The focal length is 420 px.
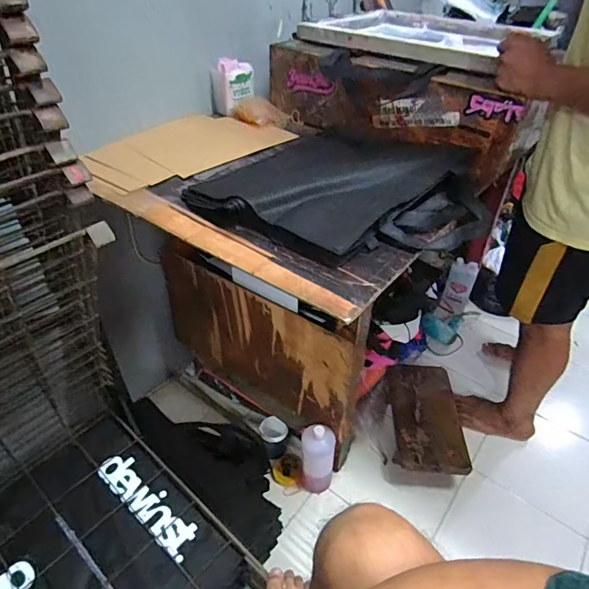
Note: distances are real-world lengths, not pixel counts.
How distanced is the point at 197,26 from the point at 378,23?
0.64 m

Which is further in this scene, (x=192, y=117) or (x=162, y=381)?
(x=162, y=381)

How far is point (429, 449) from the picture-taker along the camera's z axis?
1127 mm

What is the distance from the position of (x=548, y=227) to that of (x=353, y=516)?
0.71m

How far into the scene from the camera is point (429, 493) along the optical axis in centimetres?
114.2

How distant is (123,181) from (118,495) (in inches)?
24.54

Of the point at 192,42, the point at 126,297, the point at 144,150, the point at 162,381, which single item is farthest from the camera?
the point at 162,381

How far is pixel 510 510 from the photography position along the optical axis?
1.13 meters

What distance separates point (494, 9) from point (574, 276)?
27.86 inches

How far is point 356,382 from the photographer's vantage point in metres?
0.91

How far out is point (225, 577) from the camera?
0.75m

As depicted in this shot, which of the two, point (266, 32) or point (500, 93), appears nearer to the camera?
point (500, 93)

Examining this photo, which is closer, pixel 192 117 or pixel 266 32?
pixel 192 117

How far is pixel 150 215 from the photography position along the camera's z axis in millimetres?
700

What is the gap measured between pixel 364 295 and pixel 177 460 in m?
0.72

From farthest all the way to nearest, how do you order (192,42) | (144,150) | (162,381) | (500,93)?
(162,381) > (192,42) > (144,150) > (500,93)

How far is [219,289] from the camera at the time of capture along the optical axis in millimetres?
1047

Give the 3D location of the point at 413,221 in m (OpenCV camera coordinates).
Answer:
(0.187, -0.114, 0.665)

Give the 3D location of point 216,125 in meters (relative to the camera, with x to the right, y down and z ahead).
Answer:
(-0.186, -0.404, 1.013)

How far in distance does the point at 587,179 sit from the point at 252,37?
93.1 centimetres

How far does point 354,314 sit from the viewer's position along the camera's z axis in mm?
523

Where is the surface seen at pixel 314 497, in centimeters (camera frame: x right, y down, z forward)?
(5.2, 54.3, 113.4)

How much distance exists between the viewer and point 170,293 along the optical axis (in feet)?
4.02
